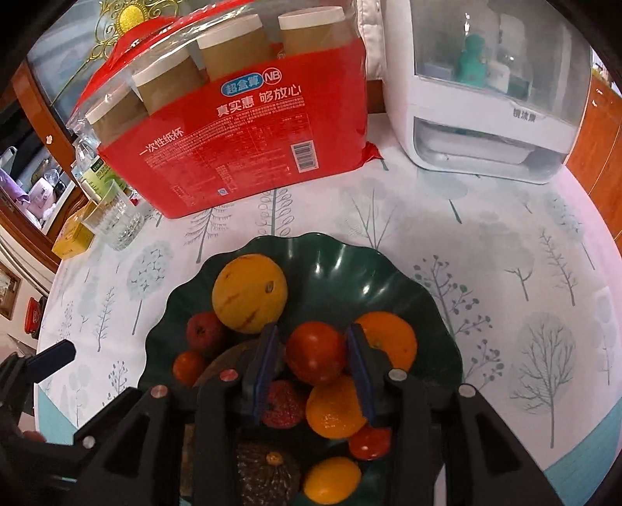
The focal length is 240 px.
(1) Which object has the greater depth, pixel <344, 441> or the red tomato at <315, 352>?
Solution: Pixel <344, 441> is farther.
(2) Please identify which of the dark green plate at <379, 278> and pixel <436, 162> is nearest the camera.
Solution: That's the dark green plate at <379, 278>.
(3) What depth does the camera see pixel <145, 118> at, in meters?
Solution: The camera is 0.139 m from pixel <145, 118>.
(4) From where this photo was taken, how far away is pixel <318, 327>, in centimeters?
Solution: That's 11.4 cm.
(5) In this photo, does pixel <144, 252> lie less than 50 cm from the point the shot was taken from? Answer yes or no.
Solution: yes
